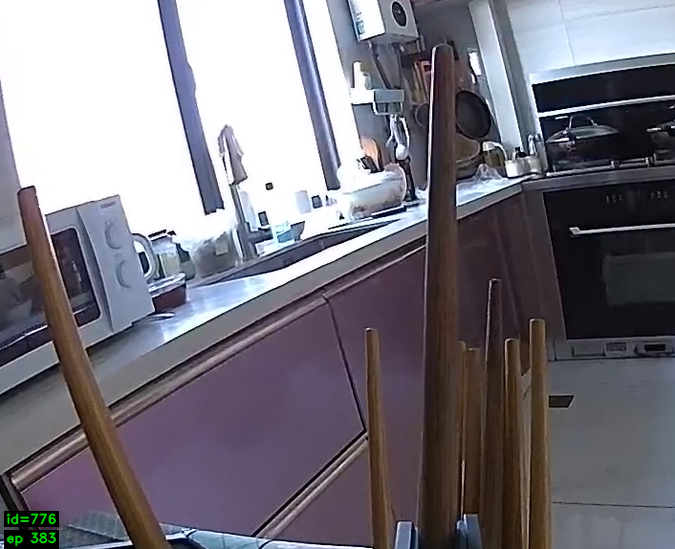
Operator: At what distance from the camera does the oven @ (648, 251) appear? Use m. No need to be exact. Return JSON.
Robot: {"value_m": 2.1}
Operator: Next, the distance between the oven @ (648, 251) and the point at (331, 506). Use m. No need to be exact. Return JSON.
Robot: {"value_m": 1.7}
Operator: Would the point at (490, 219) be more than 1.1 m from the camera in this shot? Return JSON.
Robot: {"value": true}
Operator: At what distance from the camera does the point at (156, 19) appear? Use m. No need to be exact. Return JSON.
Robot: {"value_m": 1.8}
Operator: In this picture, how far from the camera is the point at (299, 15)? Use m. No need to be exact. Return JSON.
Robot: {"value_m": 2.4}
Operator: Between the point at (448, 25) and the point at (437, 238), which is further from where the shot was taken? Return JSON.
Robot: {"value": "point at (448, 25)"}
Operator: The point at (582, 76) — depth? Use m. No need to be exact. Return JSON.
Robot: {"value_m": 2.4}
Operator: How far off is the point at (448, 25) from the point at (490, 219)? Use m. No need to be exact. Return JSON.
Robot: {"value_m": 1.3}
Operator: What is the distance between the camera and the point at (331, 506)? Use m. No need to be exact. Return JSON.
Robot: {"value_m": 1.1}
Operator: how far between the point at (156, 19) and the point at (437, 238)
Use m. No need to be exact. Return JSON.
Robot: {"value_m": 2.0}
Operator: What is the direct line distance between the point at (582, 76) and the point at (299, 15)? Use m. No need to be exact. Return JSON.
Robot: {"value_m": 1.3}
